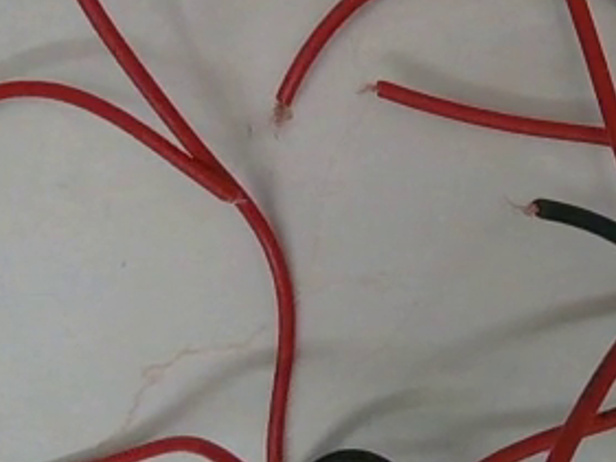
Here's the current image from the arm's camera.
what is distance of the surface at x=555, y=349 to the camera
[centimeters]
About 16.6 centimeters.
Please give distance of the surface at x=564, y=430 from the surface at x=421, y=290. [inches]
The distance is about 1.9 inches.
